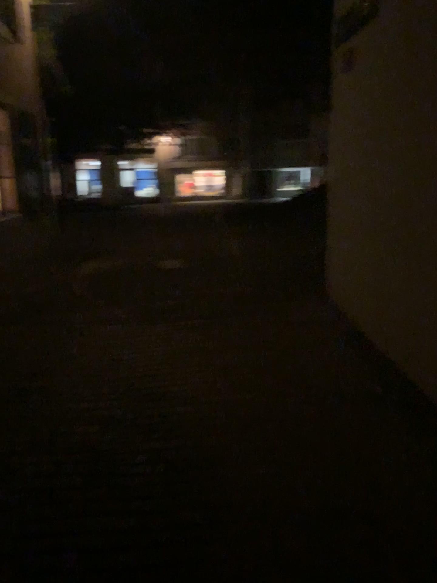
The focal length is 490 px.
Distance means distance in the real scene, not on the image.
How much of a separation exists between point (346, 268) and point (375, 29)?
1.71 metres

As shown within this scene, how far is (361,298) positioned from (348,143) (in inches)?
48.5

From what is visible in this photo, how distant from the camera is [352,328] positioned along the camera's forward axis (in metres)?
4.14

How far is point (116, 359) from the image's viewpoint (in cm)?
383

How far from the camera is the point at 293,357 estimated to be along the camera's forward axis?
3.72 m

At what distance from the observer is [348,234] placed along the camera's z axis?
12.7 feet

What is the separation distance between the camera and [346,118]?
3812mm

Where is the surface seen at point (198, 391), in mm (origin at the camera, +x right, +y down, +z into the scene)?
(-131, 713, 3270)

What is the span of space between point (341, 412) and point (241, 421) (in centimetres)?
60

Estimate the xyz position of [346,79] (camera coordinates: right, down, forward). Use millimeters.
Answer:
(981, -1567, 3732)

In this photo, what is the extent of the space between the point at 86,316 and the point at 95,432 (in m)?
2.15

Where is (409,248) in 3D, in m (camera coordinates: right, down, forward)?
(1.07, -0.21, 2.73)

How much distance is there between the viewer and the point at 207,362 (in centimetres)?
374

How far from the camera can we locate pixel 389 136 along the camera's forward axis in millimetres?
2953

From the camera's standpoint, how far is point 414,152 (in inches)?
104

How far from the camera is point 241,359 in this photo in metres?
3.74
